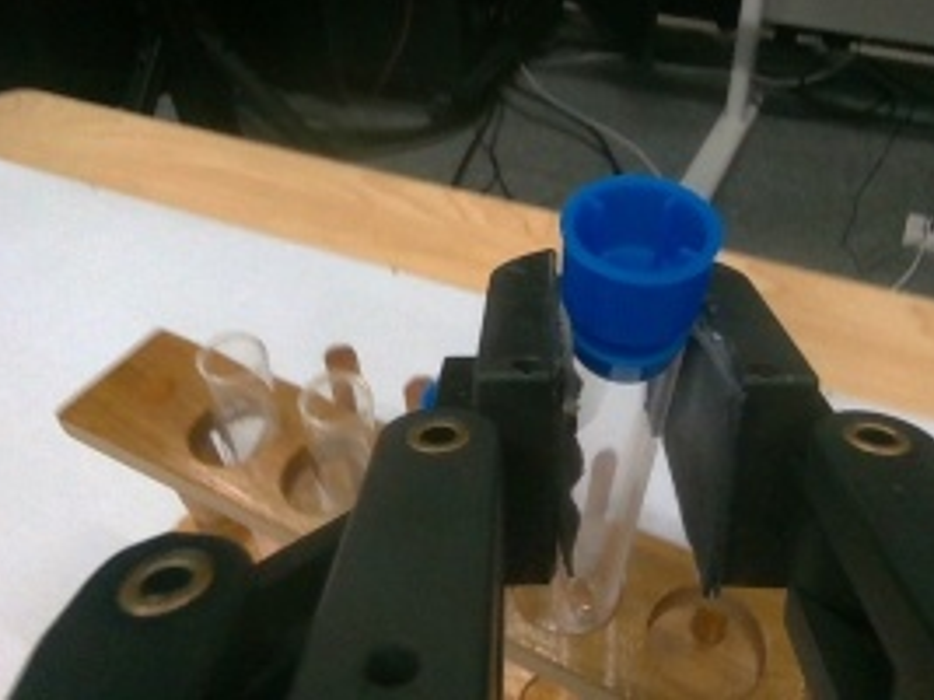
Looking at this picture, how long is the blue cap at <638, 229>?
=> around 0.022 m
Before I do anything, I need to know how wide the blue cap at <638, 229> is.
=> around 0.015 m
